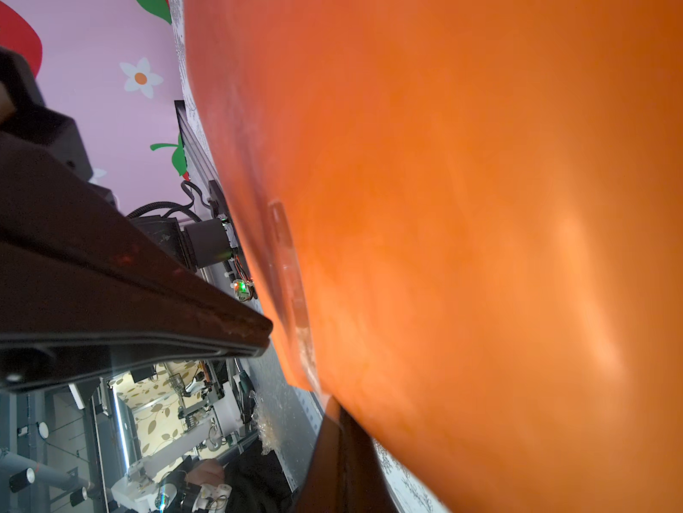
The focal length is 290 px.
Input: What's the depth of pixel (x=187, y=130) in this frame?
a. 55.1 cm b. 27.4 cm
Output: a
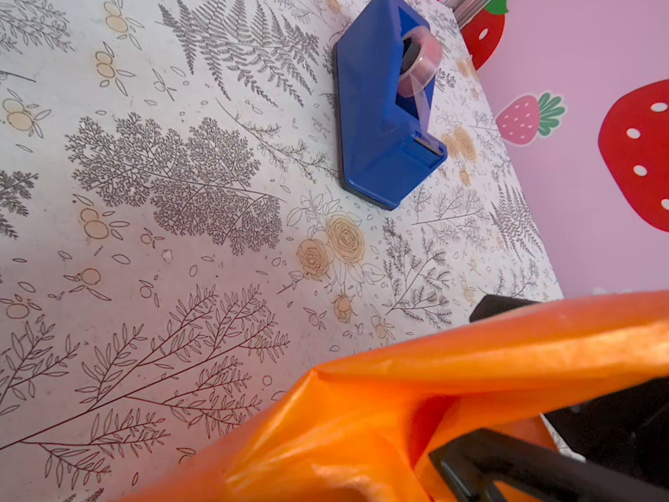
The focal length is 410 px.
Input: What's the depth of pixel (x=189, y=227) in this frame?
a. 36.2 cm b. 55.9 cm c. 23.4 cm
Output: c
